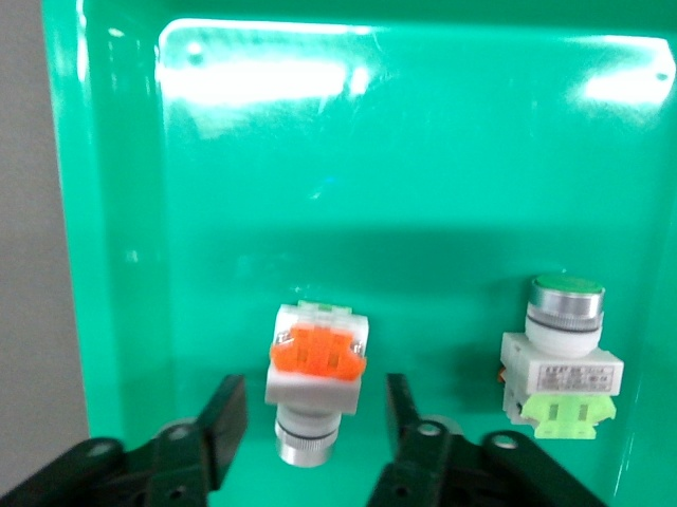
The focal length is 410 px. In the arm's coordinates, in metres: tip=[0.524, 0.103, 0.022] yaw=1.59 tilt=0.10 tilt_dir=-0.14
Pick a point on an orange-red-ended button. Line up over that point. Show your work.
Orange-red-ended button: pixel (315, 351)
Going straight down, the gripper lands at: (315, 412)
Error right in the picture ≈ 0.002 m
Error up in the picture ≈ 0.028 m
Picture right, in the arm's axes = (cos(yaw), sin(yaw)) = (cos(1.59), sin(1.59)) = (-0.019, 1.000)
Picture up, in the arm's axes = (-sin(yaw), cos(yaw)) = (-1.000, -0.019)
Move = error right × picture right + error up × picture up = 0.002 × (-0.019, 1.000) + 0.028 × (-1.000, -0.019) = (-0.028, 0.001) m
New position = tip + move = (0.524, 0.103) + (-0.028, 0.001) = (0.496, 0.104) m
Length of the move = √((-0.028)² + 0.001²) = 0.028 m
Lined up before the move (within 0.02 m)? 0.028 ≥ 0.02, so no
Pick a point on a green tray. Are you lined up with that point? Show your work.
Green tray: pixel (394, 161)
Going straight down, the gripper lands at: (315, 412)
Error right in the picture ≈ 0.034 m
Error up in the picture ≈ 0.099 m
Picture right, in the arm's axes = (cos(yaw), sin(yaw)) = (cos(1.59), sin(1.59)) = (-0.019, 1.000)
Picture up, in the arm's axes = (-sin(yaw), cos(yaw)) = (-1.000, -0.019)
Move = error right × picture right + error up × picture up = 0.034 × (-0.019, 1.000) + 0.099 × (-1.000, -0.019) = (-0.100, 0.032) m
New position = tip + move = (0.524, 0.103) + (-0.100, 0.032) = (0.424, 0.135) m
Length of the move = √((-0.100)² + 0.032²) = 0.105 m
Lined up (within 0.02 m)? 0.105 ≥ 0.02, so no
